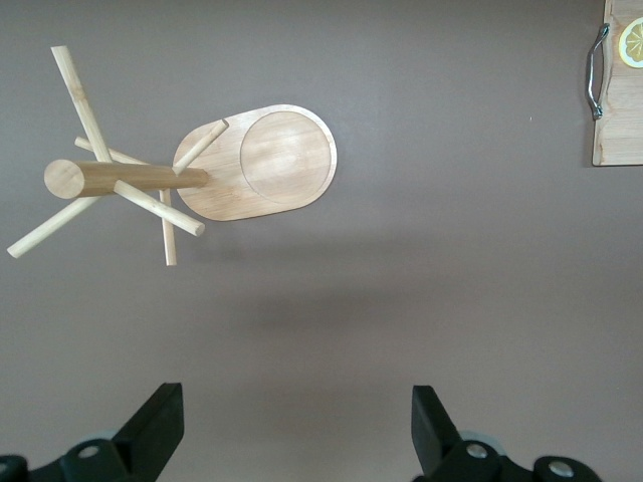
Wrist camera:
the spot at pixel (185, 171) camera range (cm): 43.6
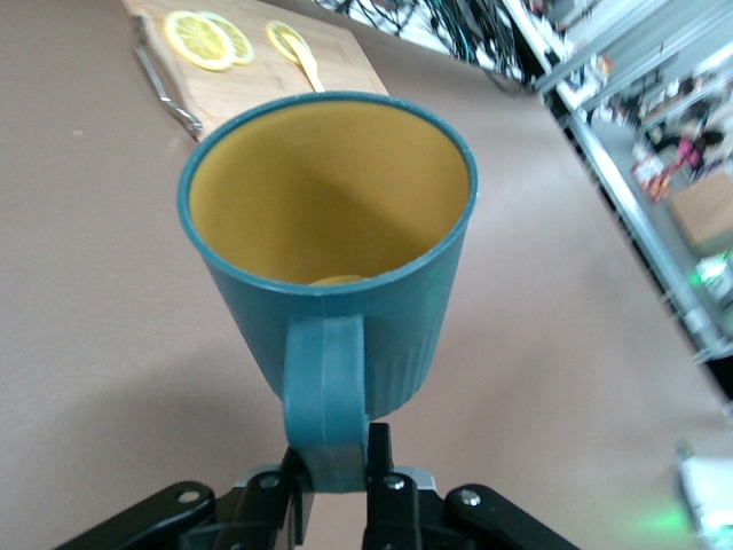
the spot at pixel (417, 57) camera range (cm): 81.6
